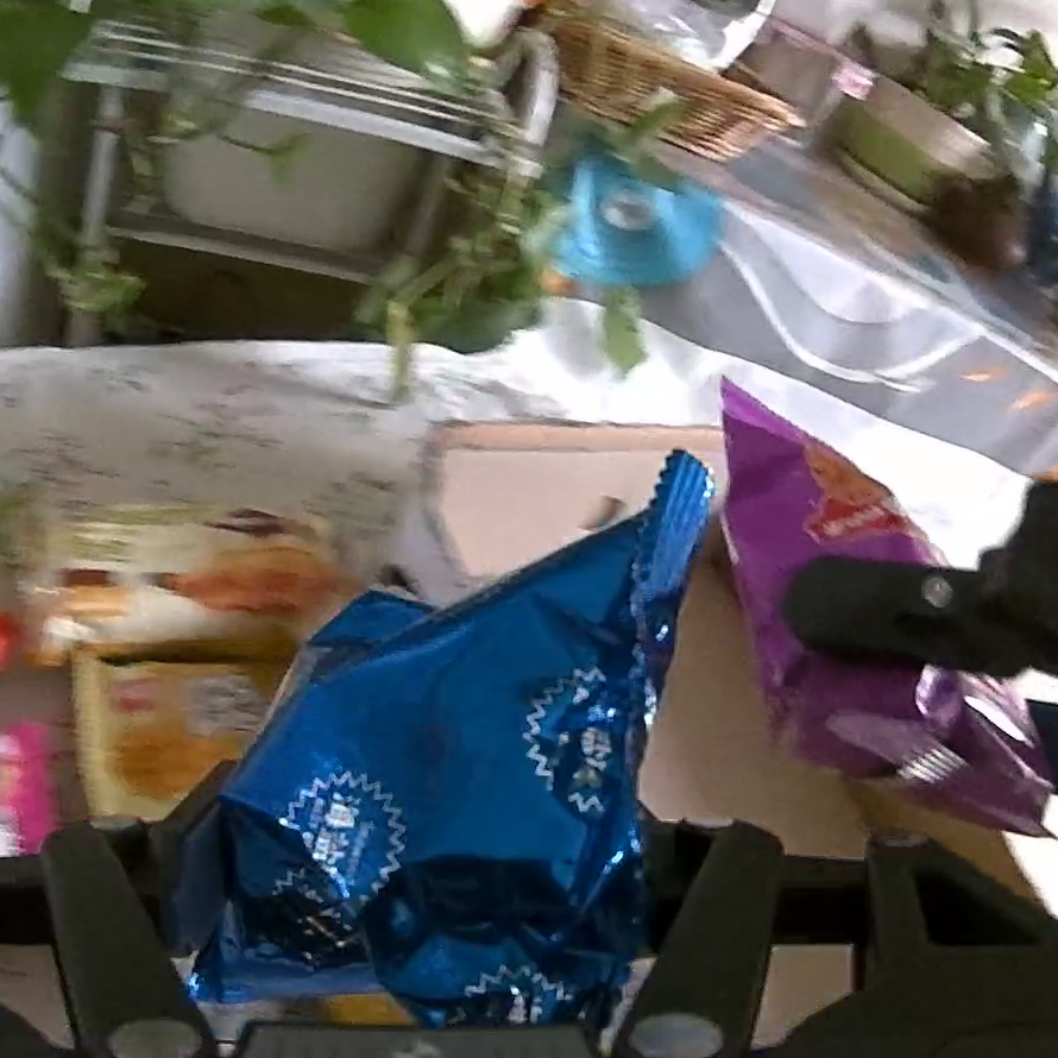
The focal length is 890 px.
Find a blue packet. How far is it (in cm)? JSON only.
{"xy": [428, 826], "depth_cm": 10.0}
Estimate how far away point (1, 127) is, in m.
0.409
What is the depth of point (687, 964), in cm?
7.0
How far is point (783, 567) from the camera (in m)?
0.166
